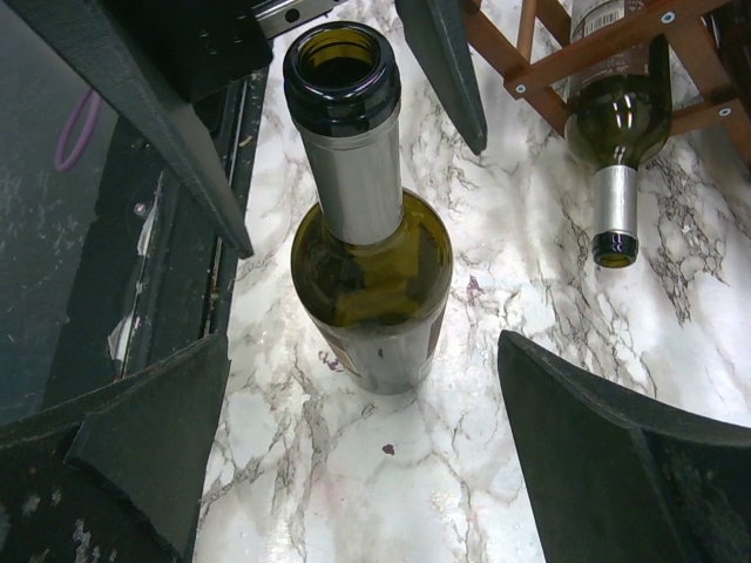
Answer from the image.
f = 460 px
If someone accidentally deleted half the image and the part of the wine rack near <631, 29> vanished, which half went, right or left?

Right

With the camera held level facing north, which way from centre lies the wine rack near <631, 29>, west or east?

East

